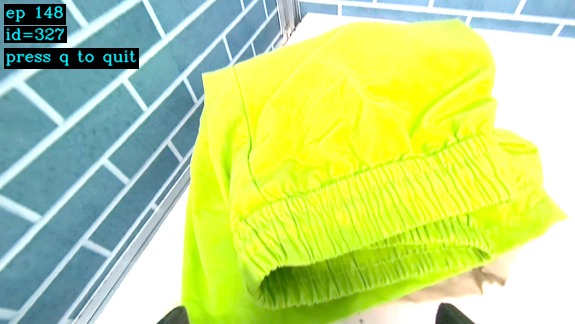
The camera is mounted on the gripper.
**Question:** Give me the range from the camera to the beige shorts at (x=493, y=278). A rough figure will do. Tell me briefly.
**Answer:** The depth of the beige shorts at (x=493, y=278) is 20 cm.

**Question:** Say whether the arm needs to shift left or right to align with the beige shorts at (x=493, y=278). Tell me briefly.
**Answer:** With respect to the fingers, the beige shorts at (x=493, y=278) is located on the right.

